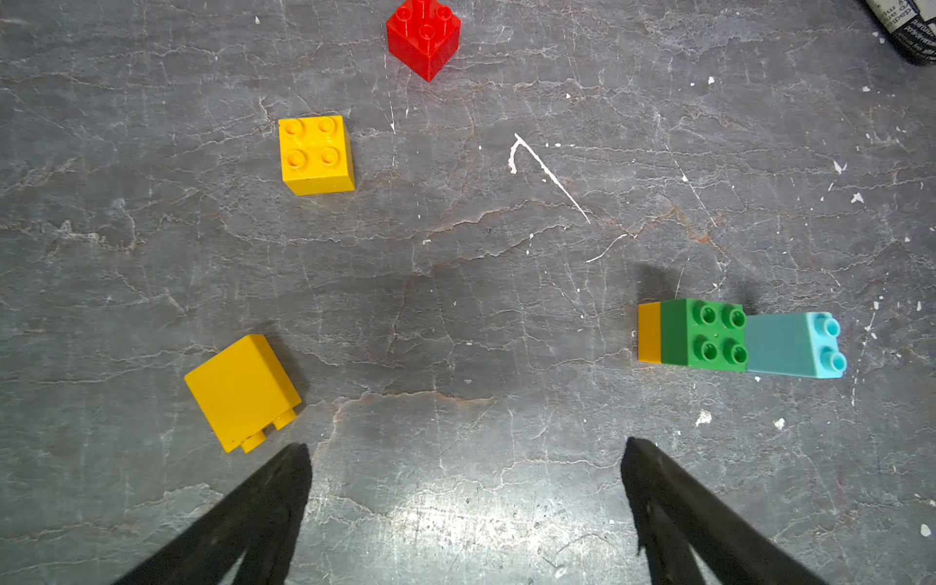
Operator: After exchanging the two side halves of this picture, would the right half contain the tipped yellow brick near (x=240, y=390)?
[a] yes
[b] no
Robot: a
Operator: If we cropped this photo down to only its right half, would the tipped yellow brick near (x=240, y=390) still be in it?
[a] yes
[b] no
Robot: b
Operator: Which half, top or bottom, does the upright yellow brick near (x=313, y=154) occupy after the frame is given a three-quarter turn clockwise?
[a] bottom
[b] top
Robot: a
